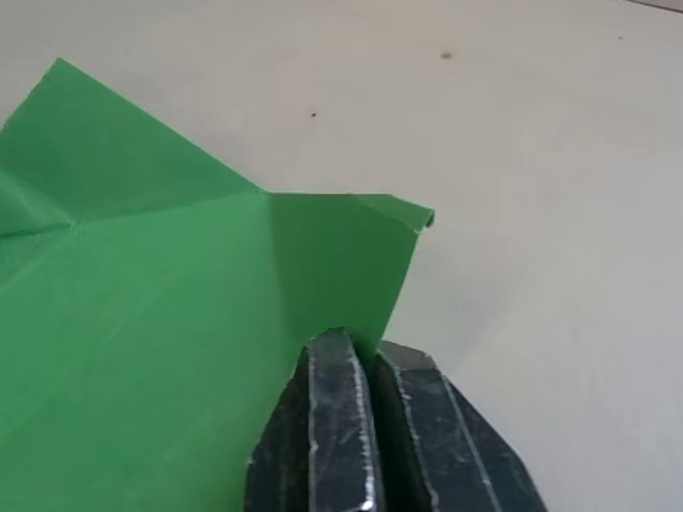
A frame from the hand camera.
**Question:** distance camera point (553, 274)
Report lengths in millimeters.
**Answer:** Roughly 129 mm from the viewpoint.

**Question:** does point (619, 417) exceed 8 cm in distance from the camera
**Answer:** yes

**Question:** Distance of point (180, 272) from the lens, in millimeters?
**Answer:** Depth: 135 mm.

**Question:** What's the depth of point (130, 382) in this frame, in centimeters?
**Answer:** Its depth is about 11.6 cm.

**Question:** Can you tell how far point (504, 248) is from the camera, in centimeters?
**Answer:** The camera is 13.4 cm from point (504, 248).

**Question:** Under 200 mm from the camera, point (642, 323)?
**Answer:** yes

